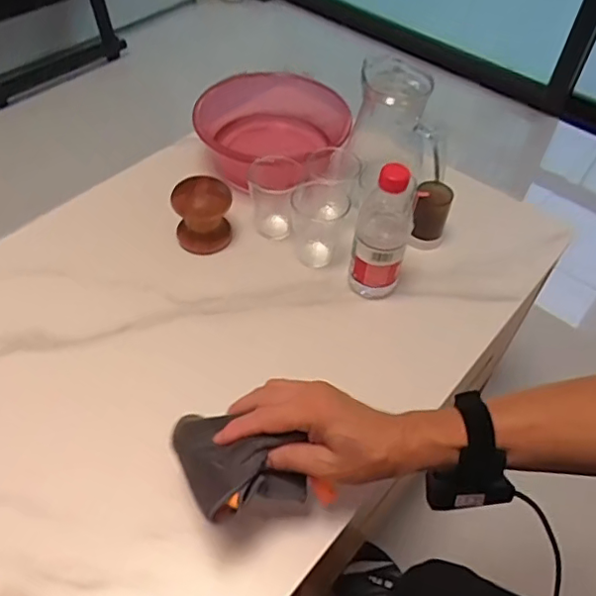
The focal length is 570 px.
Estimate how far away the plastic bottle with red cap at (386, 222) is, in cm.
67.3
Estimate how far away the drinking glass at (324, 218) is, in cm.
74.1
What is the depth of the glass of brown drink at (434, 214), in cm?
76.3
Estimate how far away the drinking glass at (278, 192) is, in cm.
75.2
